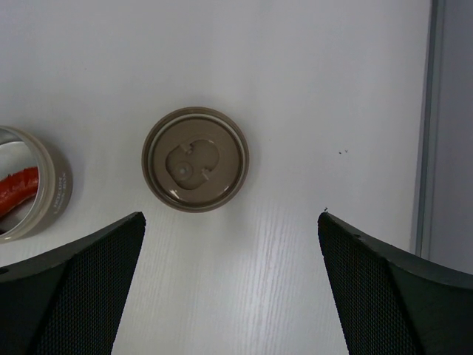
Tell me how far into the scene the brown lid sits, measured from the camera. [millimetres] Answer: 328 mm
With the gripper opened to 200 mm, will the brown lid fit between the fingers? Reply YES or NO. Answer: YES
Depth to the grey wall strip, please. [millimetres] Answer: 364 mm
